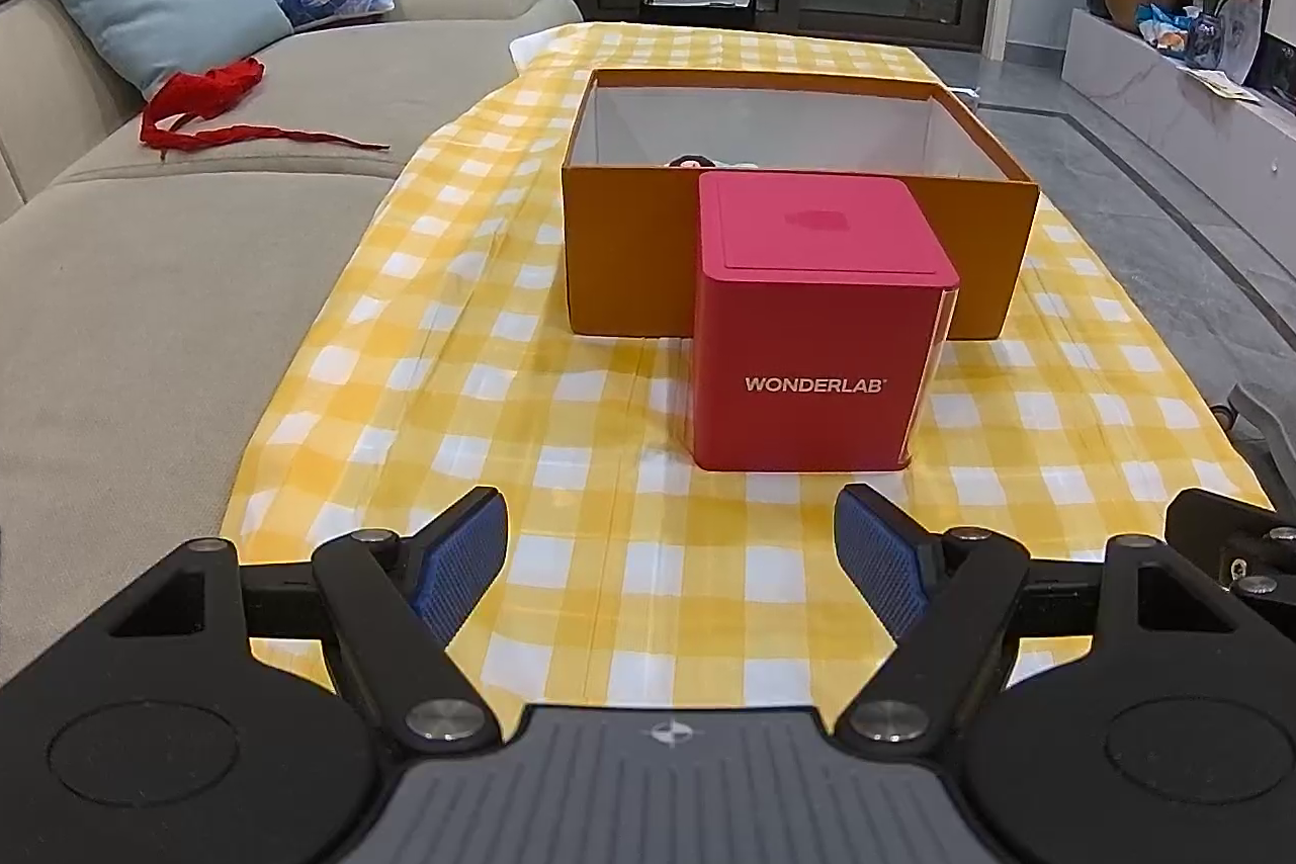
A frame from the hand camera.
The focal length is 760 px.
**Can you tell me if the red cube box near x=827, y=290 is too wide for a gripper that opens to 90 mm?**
Yes.

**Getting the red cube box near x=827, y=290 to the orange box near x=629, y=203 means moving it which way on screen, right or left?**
Left.

